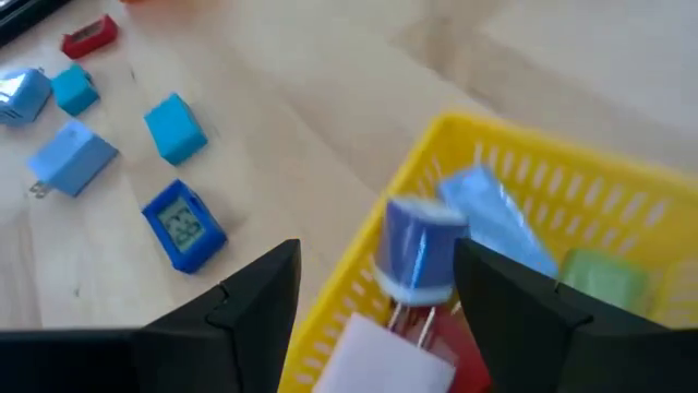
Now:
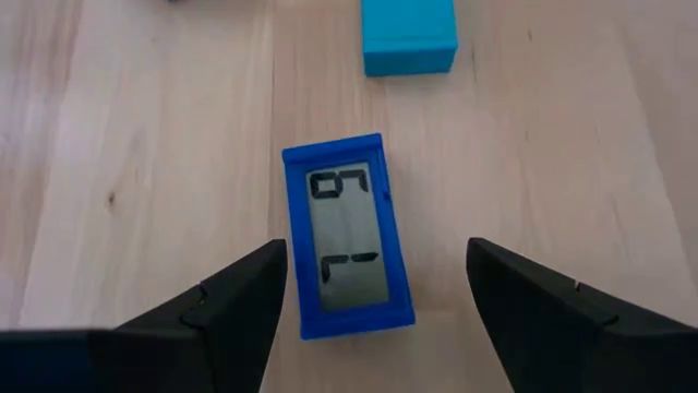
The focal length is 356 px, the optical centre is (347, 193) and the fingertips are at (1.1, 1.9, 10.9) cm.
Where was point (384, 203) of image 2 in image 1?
[193, 204]
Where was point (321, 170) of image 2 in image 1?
[162, 209]
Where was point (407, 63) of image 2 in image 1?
[186, 150]
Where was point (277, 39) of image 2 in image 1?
[131, 179]
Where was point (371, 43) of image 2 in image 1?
[163, 151]
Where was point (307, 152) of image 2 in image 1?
[151, 205]
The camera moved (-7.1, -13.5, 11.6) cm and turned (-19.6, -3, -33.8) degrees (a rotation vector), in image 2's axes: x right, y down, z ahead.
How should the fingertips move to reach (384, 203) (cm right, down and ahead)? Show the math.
Same point in image 1: (193, 204)
Lens distortion: small
Corrected for the turn = (193, 204) rotated by (19.6, 3, 33.8) degrees = (259, -4)
Shift in y = -4 - 203 = -207 px
Pixels from centre = -4 - 193 = -197 px
Depth = (focal length * move down - pixels from centre * move ahead) / shift = (356 * (-13.5) - (-197) * 11.6) / (-207) = (-4806 - (-2285.2)) / (-207) = -2520.8 / (-207) = 12.2 cm
Right of the camera = (x - centre x) * depth / focal length = (384 - 347) * 12.2 / 356 = 1.3 cm
Down from the camera = (y - centre y) * depth / focal length = (203 - 193) * 12.2 / 356 = 0.3 cm
From the fingertips = (right, down, depth) - fingertips = (1.3, 0.3, 12.2) - (1.1, 1.9, 10.9) = (0.2, -1.6, 1.3) cm
If I closed now, would that point be between the fingertips? no
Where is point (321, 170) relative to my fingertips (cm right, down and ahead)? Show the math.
Same point in image 1: (162, 209)
Lens distortion: small
Corrected for the turn = (162, 209) rotated by (19.6, 3, 33.8) degrees = (228, -19)
Shift in y = -19 - 170 = -189 px
Pixels from centre = -19 - 193 = -212 px
Depth = (focal length * move down - pixels from centre * move ahead) / shift = (356 * (-13.5) - (-212) * 11.6) / (-189) = (-4806 - (-2459.2)) / (-189) = -2346.8 / (-189) = 12.4 cm
Right of the camera = (x - centre x) * depth / focal length = (321 - 347) * 12.4 / 356 = -0.9 cm
Down from the camera = (y - centre y) * depth / focal length = (170 - 193) * 12.4 / 356 = -0.8 cm
From the fingertips = (right, down, depth) - fingertips = (-0.9, -0.8, 12.4) - (1.1, 1.9, 10.9) = (-2.0, -2.7, 1.5) cm
If I closed now, would that point be between the fingertips? no
